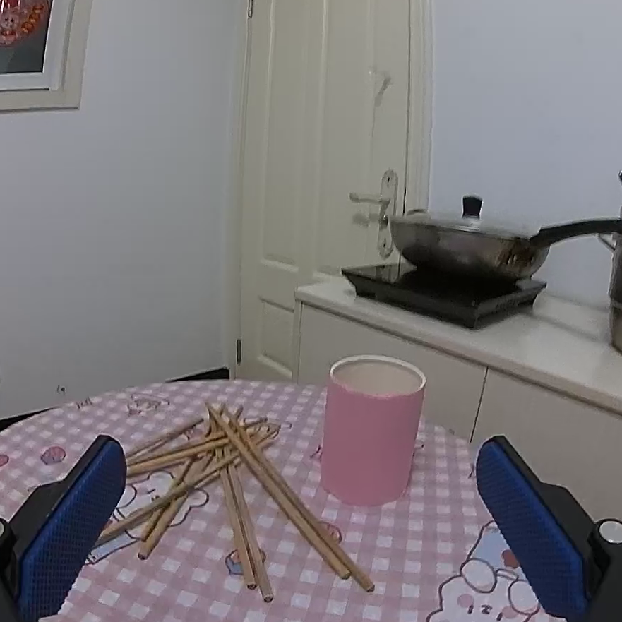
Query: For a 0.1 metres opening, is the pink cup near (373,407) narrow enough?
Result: yes
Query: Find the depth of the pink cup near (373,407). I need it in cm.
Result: 31.9 centimetres
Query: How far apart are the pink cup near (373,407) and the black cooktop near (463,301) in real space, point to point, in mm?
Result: 379 millimetres
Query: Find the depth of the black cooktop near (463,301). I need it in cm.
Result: 63.1 centimetres
